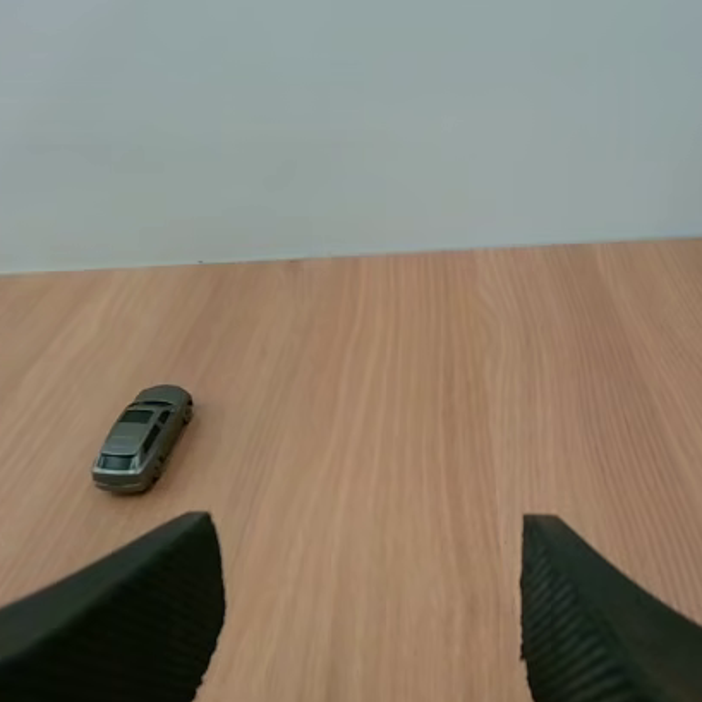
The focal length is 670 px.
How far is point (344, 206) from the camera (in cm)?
46.9
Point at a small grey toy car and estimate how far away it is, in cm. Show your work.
Position in the image: (134, 455)
Endpoints: (116, 423), (169, 452)
Size in the image = √((169 - 116)² + (452 - 423)²) = 60 px
True size ≈ 2.8 cm
Distance from the camera = focal length × true size / size in the image = 670 × 2.8 / 60 = 31.3 cm
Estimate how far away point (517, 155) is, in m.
0.450
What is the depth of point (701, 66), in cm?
41.7
